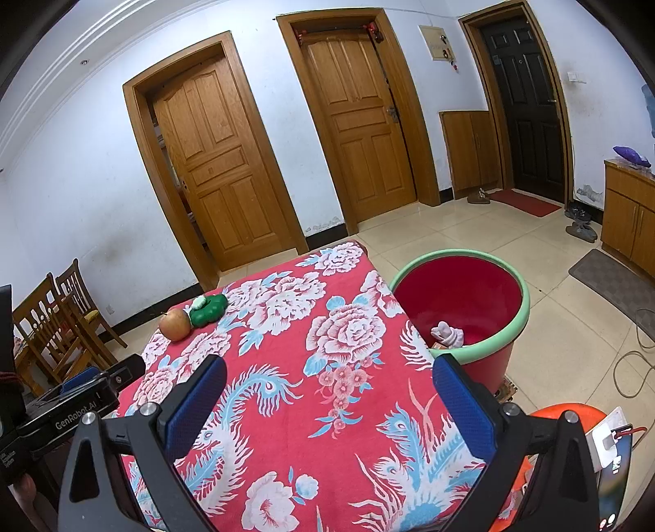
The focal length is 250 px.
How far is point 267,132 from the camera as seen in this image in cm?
157.4

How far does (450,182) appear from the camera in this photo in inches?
83.18

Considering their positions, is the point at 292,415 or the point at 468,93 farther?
the point at 468,93

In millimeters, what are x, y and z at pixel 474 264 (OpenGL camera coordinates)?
(274, 37, -415)

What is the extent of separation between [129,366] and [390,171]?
8.125 ft

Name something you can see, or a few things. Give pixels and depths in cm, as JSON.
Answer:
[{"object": "crumpled white wad", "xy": [448, 334], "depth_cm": 49.7}, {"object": "bin", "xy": [517, 327], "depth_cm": 25.0}]

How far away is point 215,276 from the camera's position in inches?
84.97

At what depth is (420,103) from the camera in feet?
5.515

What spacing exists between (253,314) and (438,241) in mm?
1506

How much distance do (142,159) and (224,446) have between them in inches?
82.28

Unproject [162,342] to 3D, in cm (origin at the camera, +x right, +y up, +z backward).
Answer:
(-37.7, -13.2, -46.9)

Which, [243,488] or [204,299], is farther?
[204,299]

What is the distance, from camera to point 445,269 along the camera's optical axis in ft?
1.484

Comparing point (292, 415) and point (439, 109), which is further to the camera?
point (439, 109)

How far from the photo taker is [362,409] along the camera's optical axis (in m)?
0.235

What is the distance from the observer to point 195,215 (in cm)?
201.9

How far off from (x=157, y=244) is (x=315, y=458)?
2.120m

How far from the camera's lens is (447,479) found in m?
0.145
